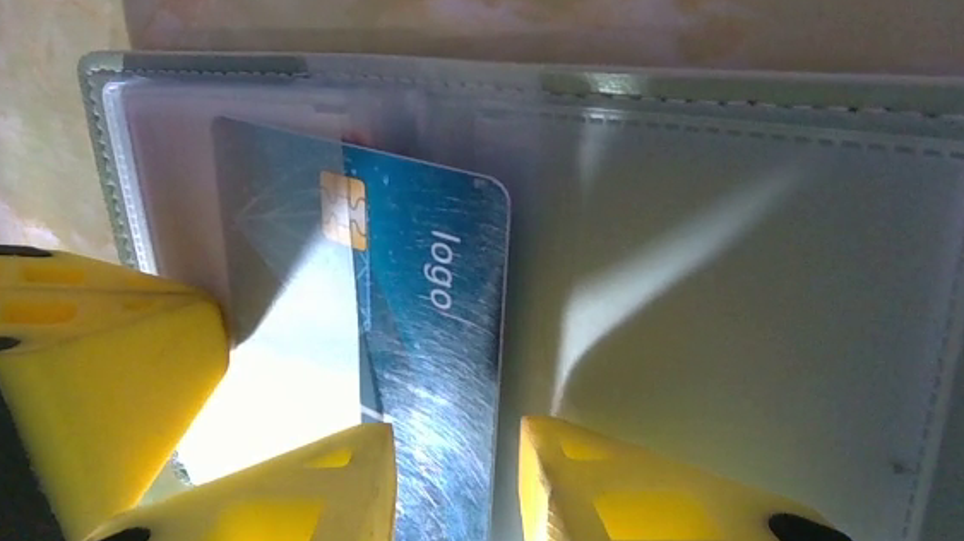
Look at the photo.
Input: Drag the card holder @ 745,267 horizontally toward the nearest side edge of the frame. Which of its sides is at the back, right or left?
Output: left
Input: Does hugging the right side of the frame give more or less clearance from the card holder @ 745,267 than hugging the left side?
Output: less
